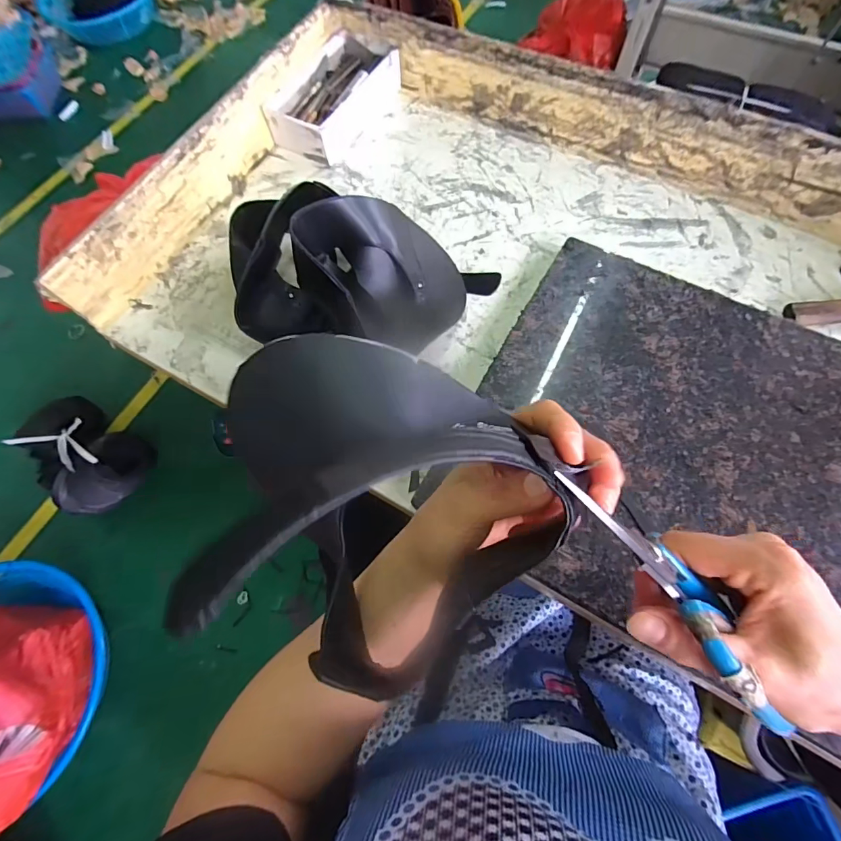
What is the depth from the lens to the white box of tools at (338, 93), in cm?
59.6
